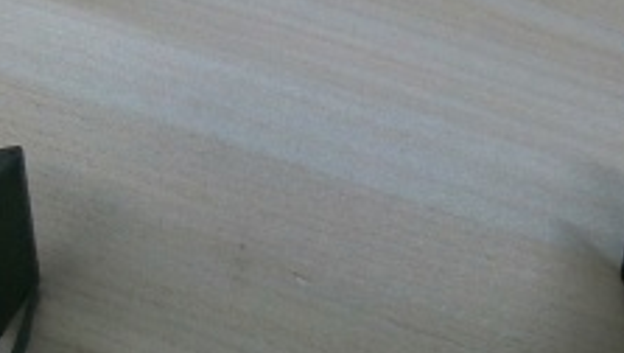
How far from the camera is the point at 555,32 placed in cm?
12.1

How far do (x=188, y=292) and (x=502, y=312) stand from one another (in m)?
0.050

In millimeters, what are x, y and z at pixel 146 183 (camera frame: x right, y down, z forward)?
(-29, 1, 104)

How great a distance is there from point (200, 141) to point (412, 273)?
4.3cm

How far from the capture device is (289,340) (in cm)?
9.6

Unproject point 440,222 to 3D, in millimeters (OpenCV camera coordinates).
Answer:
(21, 8, 104)

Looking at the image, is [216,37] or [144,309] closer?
[144,309]

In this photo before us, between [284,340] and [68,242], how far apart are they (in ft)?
0.127

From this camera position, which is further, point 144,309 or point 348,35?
point 348,35

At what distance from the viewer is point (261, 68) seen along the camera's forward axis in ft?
0.373

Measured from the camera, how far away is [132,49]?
11.4 centimetres

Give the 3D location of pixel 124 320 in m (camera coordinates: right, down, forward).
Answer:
(-0.030, 0.022, 0.095)

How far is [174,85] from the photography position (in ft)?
0.366

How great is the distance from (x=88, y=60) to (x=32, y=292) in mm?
44

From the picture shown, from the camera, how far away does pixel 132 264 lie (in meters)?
0.098

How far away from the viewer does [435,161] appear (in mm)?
109

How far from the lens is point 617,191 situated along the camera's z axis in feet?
0.356

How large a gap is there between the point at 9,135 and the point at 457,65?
0.084 metres

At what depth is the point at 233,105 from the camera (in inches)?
4.35

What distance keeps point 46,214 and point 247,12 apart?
54 mm

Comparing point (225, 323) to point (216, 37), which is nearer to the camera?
point (225, 323)
